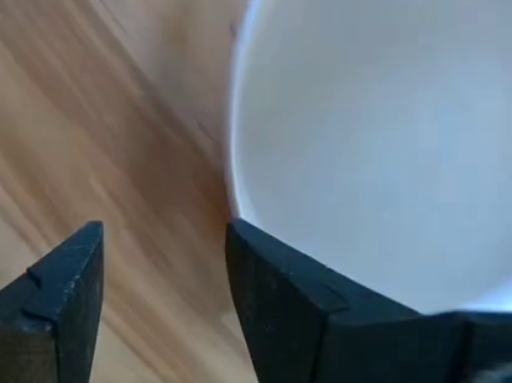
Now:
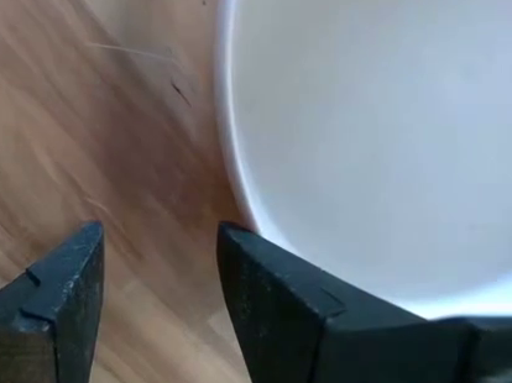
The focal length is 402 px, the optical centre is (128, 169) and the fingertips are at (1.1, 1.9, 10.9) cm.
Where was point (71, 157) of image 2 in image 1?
[113, 178]
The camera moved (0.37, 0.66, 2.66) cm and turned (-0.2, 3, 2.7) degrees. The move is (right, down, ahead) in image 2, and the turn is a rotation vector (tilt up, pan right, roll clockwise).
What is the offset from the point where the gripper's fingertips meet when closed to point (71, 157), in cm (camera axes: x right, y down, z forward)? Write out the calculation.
In image 1: (113, 178)
Lens distortion: small
Corrected for the turn = (113, 178) rotated by (0.2, -3, -2.7) degrees = (92, 178)
Parallax in x = 92 - 71 = 21 px
Pixels from centre = 92 - 128 = -36 px
Depth = (focal length * move right - pixels from centre * move ahead) / parallax = (402 * 0.37 - (-36) * 2.66) / 21 = (148.74 - (-95.76)) / 21 = 244.5 / 21 = 11.6 cm
Right of the camera = (x - centre x) * depth / focal length = (71 - 128) * 11.6 / 402 = -1.6 cm
Down from the camera = (y - centre y) * depth / focal length = (157 - 169) * 11.6 / 402 = -0.3 cm
From the fingertips = (right, down, depth) - fingertips = (-1.6, -0.3, 11.6) - (1.1, 1.9, 10.9) = (-2.7, -2.2, 0.7) cm
Would the fingertips close on that exact spot? no
